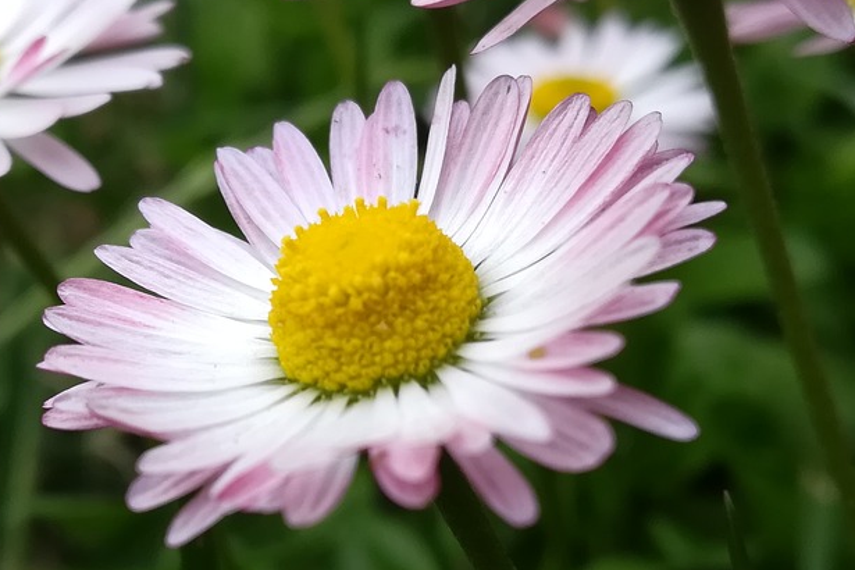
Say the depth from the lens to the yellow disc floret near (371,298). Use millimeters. 81 millimeters
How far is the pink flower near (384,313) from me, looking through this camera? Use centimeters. 8.1 centimeters
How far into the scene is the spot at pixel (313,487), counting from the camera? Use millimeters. 71 millimeters
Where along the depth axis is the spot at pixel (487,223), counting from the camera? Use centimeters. 8.7 centimeters
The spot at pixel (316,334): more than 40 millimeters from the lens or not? Yep
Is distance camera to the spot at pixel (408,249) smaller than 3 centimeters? Nope
